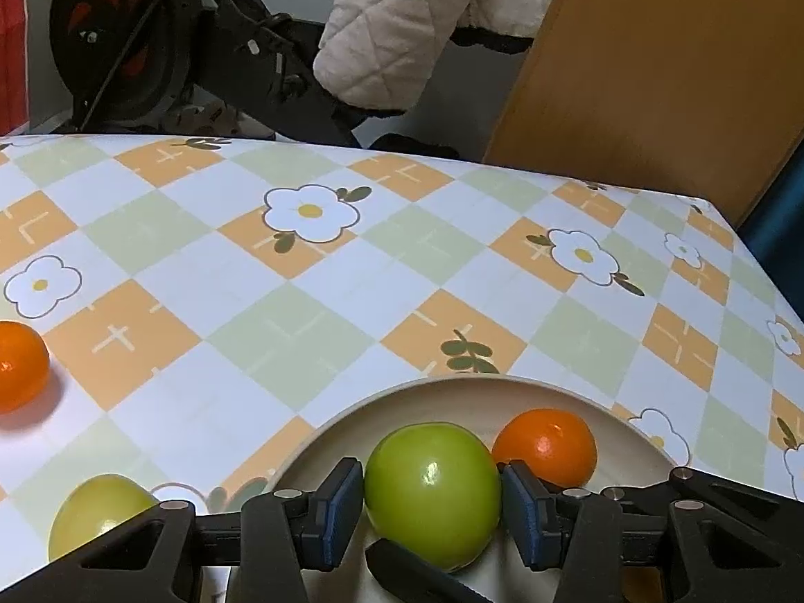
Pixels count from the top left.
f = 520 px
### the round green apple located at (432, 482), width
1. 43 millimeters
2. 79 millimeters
1.

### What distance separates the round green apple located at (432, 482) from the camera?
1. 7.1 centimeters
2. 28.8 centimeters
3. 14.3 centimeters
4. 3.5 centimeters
3.

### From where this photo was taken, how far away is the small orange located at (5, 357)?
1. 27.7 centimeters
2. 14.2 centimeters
2.

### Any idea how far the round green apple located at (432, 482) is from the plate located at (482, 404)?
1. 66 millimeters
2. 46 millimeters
1.

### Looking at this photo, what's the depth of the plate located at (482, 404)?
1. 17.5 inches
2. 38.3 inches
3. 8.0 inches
3.

